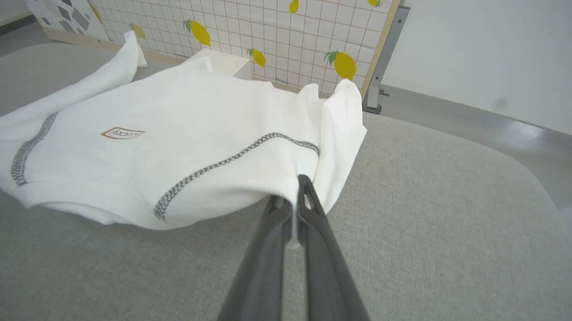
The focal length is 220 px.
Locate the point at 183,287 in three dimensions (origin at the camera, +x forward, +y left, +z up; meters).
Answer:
(0.182, 0.086, -0.107)

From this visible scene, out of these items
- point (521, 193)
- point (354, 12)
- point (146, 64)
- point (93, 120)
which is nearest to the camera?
point (93, 120)

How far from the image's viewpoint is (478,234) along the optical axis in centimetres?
23.5

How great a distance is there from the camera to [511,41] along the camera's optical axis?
69.7 centimetres

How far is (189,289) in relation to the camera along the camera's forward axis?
0.595 feet

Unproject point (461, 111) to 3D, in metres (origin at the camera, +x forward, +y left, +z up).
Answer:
(0.941, -0.766, 0.214)

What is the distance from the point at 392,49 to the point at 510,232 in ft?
2.59

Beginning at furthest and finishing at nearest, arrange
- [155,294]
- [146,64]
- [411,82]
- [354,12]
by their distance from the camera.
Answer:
[411,82] → [354,12] → [146,64] → [155,294]

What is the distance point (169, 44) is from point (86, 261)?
1062mm

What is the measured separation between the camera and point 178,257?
0.642 ft

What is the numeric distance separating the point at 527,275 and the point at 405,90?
2.915ft

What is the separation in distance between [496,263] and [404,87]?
2.882 ft

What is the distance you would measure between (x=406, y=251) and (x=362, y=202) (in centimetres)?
6.2

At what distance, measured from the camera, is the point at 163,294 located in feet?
0.58

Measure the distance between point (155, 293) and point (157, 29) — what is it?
1119 millimetres

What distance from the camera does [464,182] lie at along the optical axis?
0.929 feet

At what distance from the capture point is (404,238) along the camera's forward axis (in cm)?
22.2

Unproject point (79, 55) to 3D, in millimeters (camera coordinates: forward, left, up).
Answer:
(432, 426, 218)

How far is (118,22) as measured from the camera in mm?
985

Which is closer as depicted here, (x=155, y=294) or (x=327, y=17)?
(x=155, y=294)

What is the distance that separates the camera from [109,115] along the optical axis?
260 mm

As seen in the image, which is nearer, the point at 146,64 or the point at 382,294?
the point at 382,294

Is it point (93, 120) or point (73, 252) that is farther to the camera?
point (93, 120)
